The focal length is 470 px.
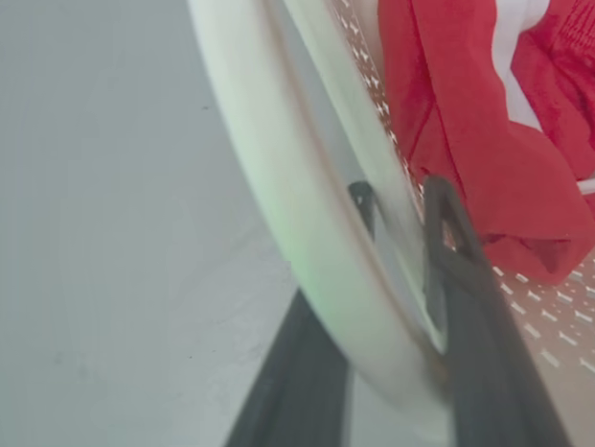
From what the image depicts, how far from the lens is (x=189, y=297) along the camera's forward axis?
0.283 metres

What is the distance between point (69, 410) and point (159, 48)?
20.6cm

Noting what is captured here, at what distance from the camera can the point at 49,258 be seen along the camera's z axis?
0.948 ft

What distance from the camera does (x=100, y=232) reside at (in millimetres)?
282

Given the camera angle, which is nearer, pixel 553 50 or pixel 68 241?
pixel 553 50

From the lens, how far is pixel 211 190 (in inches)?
10.52

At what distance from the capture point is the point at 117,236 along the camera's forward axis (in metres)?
0.281

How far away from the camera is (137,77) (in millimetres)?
259

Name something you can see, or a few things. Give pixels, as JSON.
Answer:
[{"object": "white handle", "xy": [232, 70]}]

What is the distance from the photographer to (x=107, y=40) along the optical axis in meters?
0.257

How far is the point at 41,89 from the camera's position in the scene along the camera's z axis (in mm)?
269

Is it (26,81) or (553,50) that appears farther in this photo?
(26,81)

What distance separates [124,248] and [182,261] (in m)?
0.031

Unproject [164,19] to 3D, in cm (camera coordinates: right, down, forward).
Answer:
(-6.8, -10.4, 25.0)

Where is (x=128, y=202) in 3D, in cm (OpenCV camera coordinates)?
(-8.7, -1.2, 27.6)

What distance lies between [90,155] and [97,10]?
75 mm

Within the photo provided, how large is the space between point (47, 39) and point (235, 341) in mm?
186
